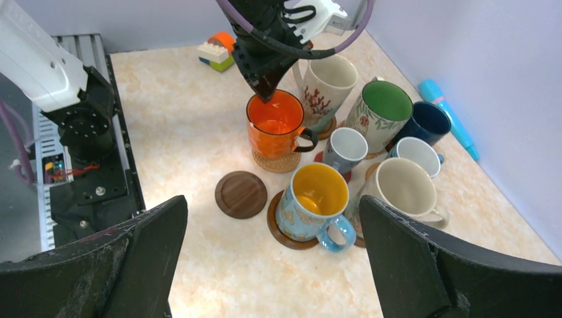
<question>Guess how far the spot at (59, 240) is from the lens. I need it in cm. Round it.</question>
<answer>40 cm</answer>
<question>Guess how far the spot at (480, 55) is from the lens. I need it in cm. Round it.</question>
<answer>63 cm</answer>
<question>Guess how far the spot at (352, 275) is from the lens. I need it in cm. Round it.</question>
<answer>47 cm</answer>
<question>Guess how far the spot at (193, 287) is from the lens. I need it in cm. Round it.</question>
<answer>41 cm</answer>
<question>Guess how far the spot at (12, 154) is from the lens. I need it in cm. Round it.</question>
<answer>45 cm</answer>
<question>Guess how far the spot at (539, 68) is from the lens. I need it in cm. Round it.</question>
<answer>55 cm</answer>
